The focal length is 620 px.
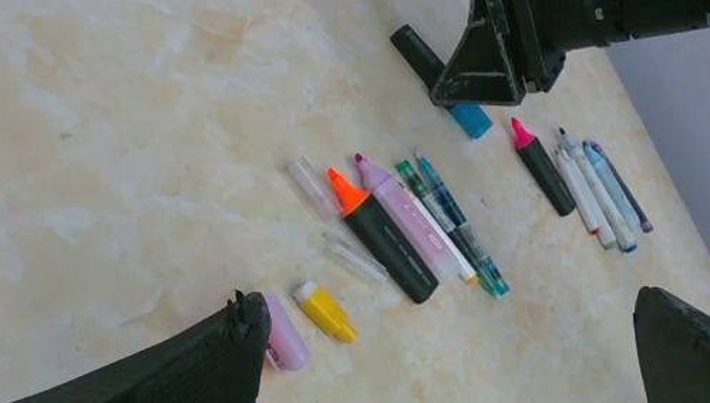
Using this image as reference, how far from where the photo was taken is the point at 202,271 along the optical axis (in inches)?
12.60

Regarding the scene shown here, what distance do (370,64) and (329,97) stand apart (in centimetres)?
5.7

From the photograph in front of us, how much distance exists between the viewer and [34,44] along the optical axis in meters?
0.32

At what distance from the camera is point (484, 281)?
1.409 ft

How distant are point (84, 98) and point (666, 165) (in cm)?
71.1

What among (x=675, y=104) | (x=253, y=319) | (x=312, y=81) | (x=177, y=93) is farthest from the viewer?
(x=675, y=104)

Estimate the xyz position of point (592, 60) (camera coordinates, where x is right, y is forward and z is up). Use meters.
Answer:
(0.287, 0.713, 0.171)

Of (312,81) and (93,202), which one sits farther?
(312,81)

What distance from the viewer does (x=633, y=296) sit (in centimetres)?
55.0

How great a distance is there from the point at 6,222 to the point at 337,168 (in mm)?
181

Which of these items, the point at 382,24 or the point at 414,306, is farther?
the point at 382,24

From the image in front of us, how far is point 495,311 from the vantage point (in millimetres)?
432

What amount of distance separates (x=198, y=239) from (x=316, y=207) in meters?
0.07

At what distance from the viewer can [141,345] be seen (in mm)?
289

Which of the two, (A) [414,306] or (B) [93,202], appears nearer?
(B) [93,202]

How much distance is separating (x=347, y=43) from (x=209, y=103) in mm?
133

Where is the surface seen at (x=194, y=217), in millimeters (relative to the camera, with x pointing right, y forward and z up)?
(-80, 330, -8)

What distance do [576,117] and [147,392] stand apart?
605 mm

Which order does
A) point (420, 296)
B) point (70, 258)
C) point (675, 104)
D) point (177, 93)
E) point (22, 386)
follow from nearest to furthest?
point (22, 386), point (70, 258), point (177, 93), point (420, 296), point (675, 104)

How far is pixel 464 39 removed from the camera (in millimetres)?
432

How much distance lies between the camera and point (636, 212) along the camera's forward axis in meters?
0.59

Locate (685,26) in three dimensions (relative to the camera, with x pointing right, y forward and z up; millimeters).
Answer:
(204, 356, 109)

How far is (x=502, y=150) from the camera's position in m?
0.52
